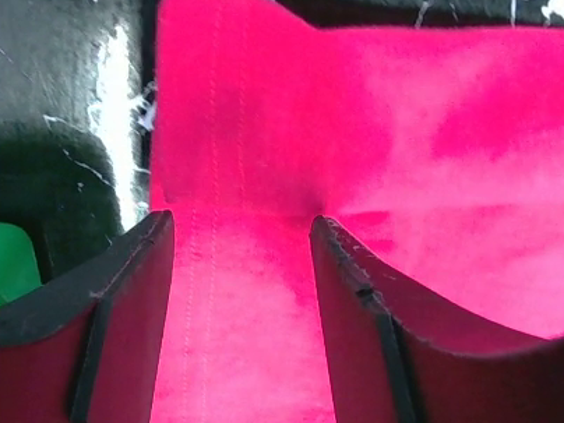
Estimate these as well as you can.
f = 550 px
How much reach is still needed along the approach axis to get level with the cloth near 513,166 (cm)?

The cloth near 513,166 is 2.2 centimeters ahead.

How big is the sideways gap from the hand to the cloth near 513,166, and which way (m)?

Looks like 0.081 meters to the right.

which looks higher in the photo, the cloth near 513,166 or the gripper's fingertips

The cloth near 513,166 is higher in the photo.

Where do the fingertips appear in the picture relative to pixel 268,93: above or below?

In the picture, the fingertips are below pixel 268,93.

